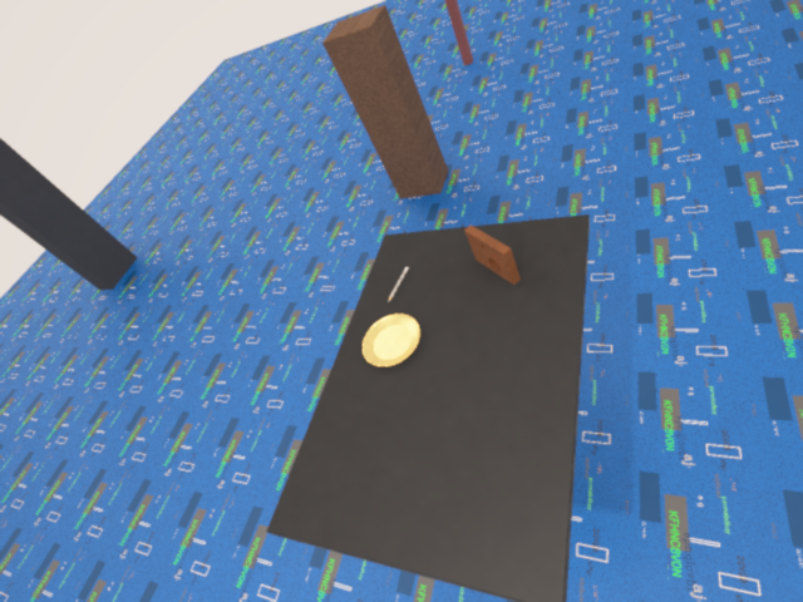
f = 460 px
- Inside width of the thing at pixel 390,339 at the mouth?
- 14.6 centimeters.
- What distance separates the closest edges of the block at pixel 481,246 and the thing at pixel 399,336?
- 22.2 centimeters.
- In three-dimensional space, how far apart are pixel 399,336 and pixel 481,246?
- 28.7 centimeters.
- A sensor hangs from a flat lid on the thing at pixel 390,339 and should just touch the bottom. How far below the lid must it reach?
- 1.1 centimeters.
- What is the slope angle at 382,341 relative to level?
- 1 deg.
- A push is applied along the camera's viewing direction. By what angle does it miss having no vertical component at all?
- 44 deg.
